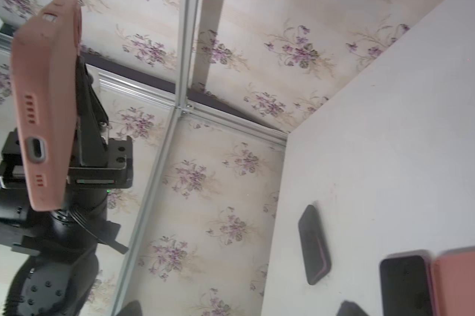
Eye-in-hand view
Input: Suppose the black phone located at x=316, y=256 is rotated so it points at the cased phone located at x=44, y=87. Does it then point right or left in the camera's view?
Output: Left
Input: Seen by the camera, which item is not farther left, the black phone located at x=316, y=256 or the cased phone located at x=44, y=87?
Output: The black phone
